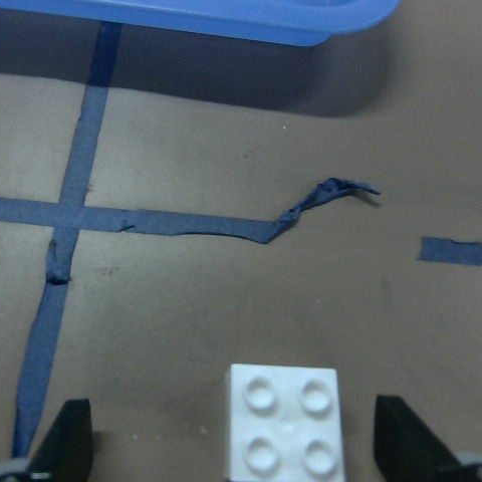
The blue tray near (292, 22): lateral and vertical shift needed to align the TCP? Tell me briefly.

The offset is 2.5 centimeters to the right and 13.9 centimeters up.

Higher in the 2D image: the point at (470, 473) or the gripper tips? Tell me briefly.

The gripper tips are higher in the 2D image.

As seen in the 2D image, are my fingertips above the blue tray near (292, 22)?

No.

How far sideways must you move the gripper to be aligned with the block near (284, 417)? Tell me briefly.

Should be 1.4 centimeters to the right.

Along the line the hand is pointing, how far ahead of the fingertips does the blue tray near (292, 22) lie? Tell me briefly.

3.4 centimeters.

